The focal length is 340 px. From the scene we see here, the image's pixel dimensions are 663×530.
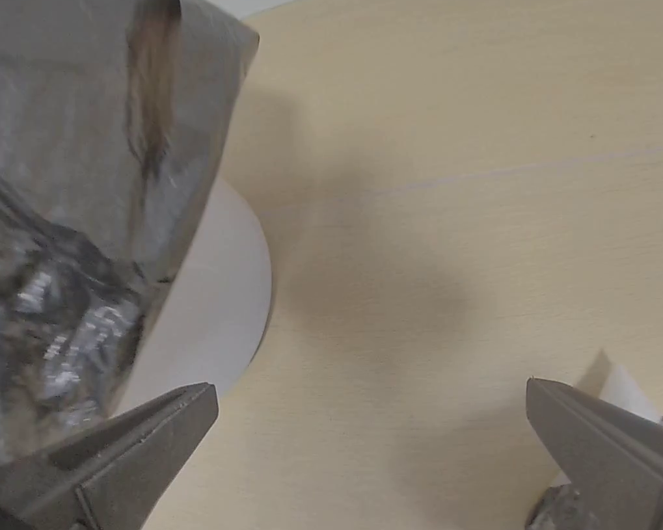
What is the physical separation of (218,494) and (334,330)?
0.482ft

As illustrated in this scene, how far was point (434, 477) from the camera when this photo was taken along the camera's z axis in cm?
17.4

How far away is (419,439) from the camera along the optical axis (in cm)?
18.2

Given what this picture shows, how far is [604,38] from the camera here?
19.0cm

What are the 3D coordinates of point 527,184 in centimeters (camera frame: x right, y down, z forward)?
(12.8, -5.0, 19.3)

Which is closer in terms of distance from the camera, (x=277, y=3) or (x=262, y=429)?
(x=262, y=429)

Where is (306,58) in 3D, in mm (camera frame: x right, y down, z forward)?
(-27, -191, 279)

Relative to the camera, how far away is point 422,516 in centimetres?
17.0

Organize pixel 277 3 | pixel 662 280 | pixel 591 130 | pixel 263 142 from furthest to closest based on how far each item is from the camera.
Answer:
pixel 277 3
pixel 263 142
pixel 591 130
pixel 662 280

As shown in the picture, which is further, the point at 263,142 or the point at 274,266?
the point at 263,142

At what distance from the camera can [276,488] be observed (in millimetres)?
202

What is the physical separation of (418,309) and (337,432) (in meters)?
0.090

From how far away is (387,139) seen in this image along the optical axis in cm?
23.2

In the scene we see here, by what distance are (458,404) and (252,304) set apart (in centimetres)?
14.8

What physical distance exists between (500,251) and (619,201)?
9.0cm

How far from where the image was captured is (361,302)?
0.212 metres

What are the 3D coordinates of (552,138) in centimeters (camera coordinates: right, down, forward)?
(15.2, -8.4, 19.2)

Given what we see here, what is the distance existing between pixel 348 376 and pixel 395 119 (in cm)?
18.3

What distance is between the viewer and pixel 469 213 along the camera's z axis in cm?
20.2

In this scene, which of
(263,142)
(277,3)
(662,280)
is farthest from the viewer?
(277,3)

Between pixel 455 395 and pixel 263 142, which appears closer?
pixel 455 395

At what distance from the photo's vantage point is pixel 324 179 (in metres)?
0.241

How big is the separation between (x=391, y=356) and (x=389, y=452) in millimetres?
58
